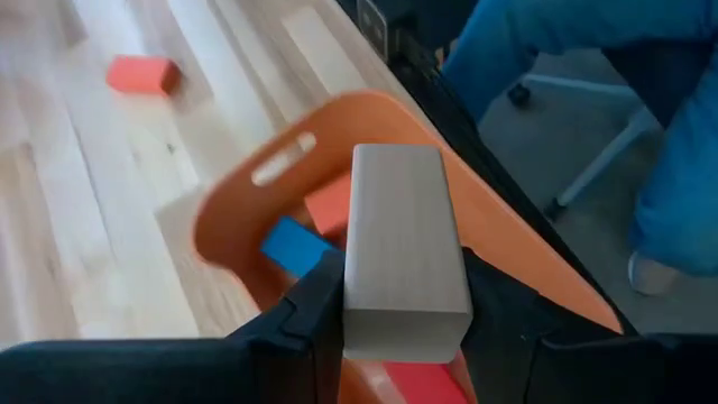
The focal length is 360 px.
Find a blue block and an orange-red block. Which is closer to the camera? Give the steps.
Blue block: at (293, 246), depth: about 23.9 cm
Orange-red block: at (140, 74), depth: about 32.8 cm
Depths: 23.9 < 32.8
Closer: blue block
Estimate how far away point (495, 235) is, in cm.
20.0
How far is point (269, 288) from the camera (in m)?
0.242
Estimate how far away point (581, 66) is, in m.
1.104
